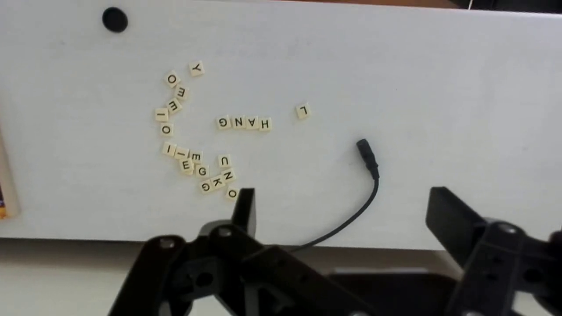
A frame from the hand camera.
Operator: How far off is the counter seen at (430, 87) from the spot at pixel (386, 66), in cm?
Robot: 7.3 cm
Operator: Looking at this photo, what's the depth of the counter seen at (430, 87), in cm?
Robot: 47.0 cm
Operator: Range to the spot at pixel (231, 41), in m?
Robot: 0.456 m
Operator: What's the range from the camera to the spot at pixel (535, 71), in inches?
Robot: 18.4 in
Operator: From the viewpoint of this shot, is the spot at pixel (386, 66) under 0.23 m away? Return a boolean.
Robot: false
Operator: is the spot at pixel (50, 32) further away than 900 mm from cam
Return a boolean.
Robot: false
